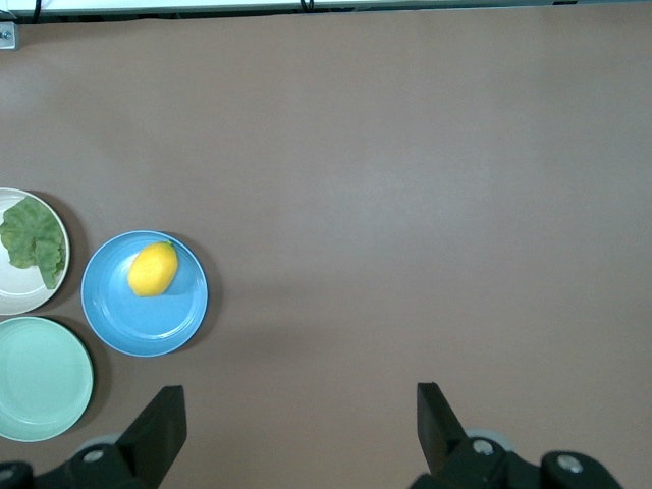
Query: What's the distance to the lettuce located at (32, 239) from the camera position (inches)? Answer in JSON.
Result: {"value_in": 24.4}
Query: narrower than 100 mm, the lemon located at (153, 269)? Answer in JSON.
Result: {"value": true}
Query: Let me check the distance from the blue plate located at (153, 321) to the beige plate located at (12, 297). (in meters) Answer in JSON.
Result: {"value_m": 0.227}
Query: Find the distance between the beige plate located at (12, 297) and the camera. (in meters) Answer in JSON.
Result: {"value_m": 0.622}
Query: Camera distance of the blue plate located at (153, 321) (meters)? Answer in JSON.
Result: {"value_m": 0.627}
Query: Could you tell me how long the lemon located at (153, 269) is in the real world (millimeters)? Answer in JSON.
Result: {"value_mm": 89}
